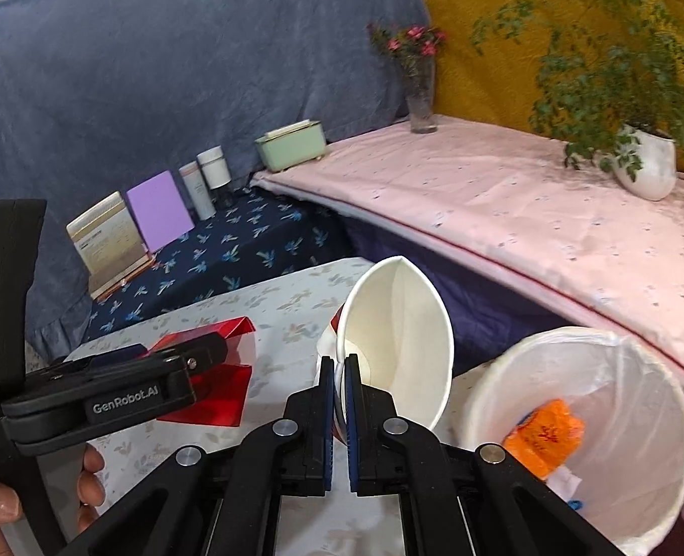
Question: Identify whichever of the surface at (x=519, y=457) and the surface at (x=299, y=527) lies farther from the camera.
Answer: surface at (x=519, y=457)

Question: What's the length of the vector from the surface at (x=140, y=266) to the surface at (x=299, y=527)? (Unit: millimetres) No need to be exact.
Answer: 784

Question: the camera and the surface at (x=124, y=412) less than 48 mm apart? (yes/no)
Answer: no

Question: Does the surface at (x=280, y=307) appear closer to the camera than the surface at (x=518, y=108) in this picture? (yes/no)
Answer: yes

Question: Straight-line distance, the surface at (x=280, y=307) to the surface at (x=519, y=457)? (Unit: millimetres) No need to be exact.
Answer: 381

